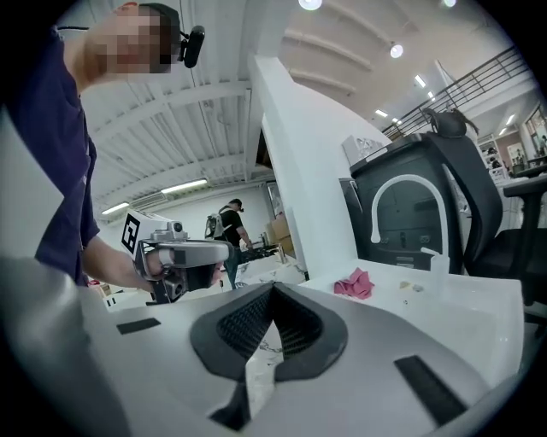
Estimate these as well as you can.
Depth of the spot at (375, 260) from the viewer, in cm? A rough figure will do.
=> I'd estimate 69 cm.
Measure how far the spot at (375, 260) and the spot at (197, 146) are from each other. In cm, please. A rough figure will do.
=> Around 302 cm, point to point.
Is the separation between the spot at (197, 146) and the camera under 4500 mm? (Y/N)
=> Y
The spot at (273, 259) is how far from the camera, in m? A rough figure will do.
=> Around 1.18 m.
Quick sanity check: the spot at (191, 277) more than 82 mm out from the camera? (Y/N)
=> Y
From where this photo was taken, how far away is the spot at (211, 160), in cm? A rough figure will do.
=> Roughly 263 cm from the viewpoint.
